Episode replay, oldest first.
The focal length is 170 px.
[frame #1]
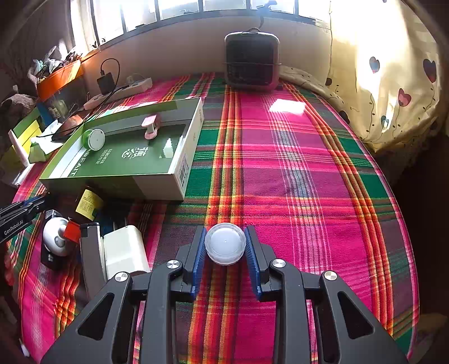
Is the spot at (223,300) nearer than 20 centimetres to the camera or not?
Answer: yes
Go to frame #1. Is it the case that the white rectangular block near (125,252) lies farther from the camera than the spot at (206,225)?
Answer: no
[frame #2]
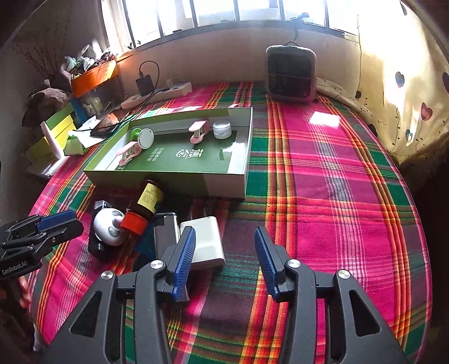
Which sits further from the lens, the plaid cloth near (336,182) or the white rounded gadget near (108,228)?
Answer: the plaid cloth
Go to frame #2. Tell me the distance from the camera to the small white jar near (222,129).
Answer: 24.3 centimetres
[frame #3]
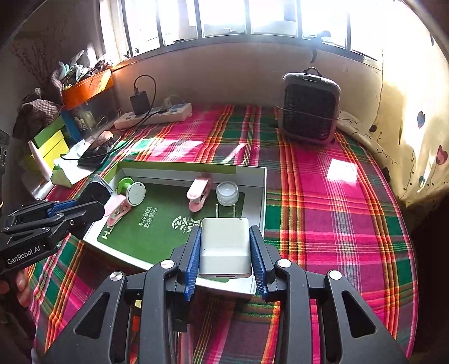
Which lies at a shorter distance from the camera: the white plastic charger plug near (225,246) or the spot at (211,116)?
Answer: the white plastic charger plug near (225,246)
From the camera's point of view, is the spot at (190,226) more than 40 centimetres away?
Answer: no
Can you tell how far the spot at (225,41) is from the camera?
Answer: 34.9 centimetres
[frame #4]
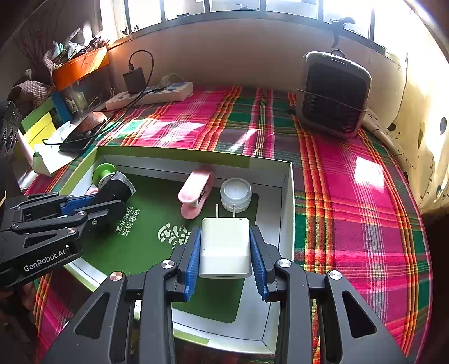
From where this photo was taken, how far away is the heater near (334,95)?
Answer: 18.9 centimetres
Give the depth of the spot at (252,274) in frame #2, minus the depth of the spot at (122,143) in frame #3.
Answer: -25.3 centimetres
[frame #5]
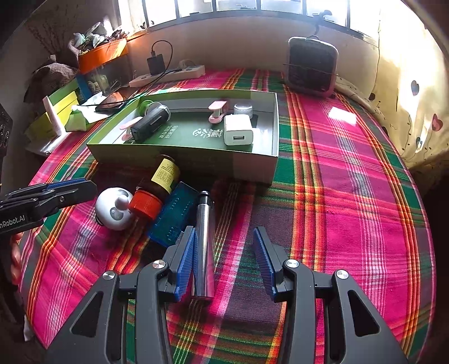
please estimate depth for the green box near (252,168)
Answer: 15.0 centimetres
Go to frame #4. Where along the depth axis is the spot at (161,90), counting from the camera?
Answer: 34.5 centimetres
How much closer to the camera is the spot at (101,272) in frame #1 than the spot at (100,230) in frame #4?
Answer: 5.2 centimetres
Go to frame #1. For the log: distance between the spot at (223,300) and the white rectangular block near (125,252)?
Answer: 7.7 centimetres
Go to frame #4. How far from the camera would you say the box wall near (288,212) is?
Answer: 12.6 centimetres
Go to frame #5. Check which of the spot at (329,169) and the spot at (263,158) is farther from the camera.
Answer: the spot at (329,169)
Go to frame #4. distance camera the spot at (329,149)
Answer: 21.7 centimetres
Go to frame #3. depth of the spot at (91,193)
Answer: 13.3 centimetres
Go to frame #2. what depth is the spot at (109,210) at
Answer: 15.9 centimetres
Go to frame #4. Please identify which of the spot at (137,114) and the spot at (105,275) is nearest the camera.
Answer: the spot at (105,275)
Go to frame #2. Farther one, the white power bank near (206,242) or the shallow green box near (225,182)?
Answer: the shallow green box
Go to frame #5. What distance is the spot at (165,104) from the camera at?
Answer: 27.0 centimetres
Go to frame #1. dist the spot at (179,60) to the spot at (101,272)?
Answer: 58.4 centimetres
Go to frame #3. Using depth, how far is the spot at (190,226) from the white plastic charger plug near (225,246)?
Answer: 10.5 centimetres
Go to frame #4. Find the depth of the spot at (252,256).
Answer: 9.7 centimetres
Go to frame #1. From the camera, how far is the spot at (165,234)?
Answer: 13.4 centimetres
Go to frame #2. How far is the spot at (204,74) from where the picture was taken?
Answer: 50.6 centimetres
